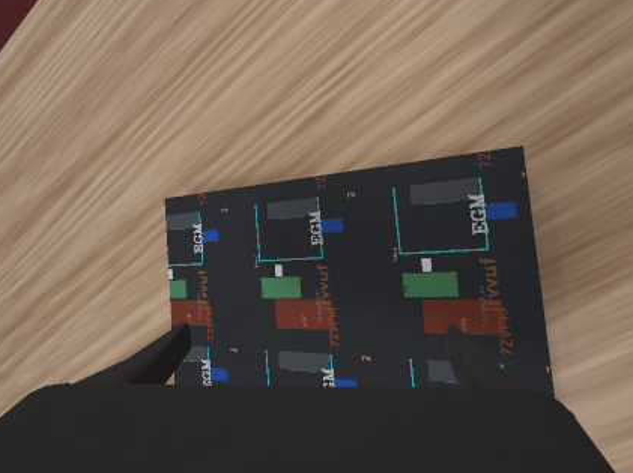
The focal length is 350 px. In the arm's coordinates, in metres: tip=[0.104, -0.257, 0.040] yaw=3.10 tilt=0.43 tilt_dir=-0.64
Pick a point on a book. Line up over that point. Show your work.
Book: pixel (360, 277)
Where the gripper would land: (351, 311)
Offset right in the image ≈ 0.003 m
Offset up in the image ≈ 0.016 m
Image right, in the arm's axes = (cos(yaw), sin(yaw)) = (cos(3.10), sin(3.10)) = (-0.999, 0.042)
Image up, in the arm's axes = (-sin(yaw), cos(yaw)) = (-0.042, -0.999)
Move = offset right × image right + offset up × image up = 0.003 × (-0.999, 0.042) + 0.016 × (-0.042, -0.999) = (-0.004, -0.016) m
Goal = tip + move = (0.104, -0.257) + (-0.004, -0.016) = (0.100, -0.273) m
Distance to move = √((-0.004)² + (-0.016)²) = 0.016 m
Already lined up (within 0.02 m)? 0.016 < 0.02, so yes
